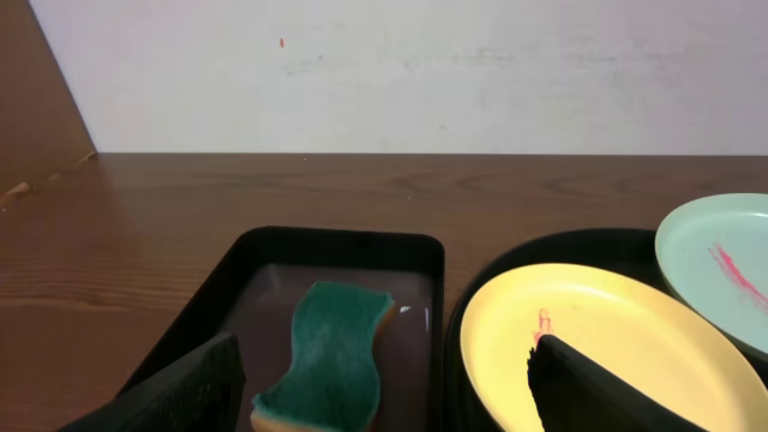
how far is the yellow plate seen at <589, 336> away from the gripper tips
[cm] approximately 25.8 centimetres
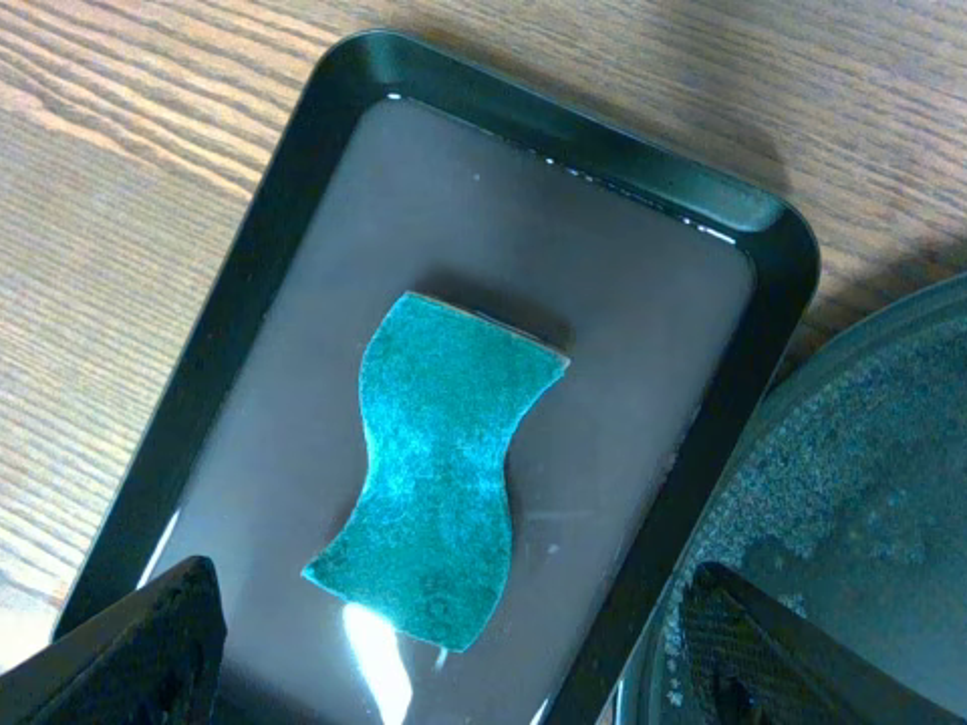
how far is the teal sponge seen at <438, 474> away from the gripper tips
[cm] approximately 14.1 centimetres
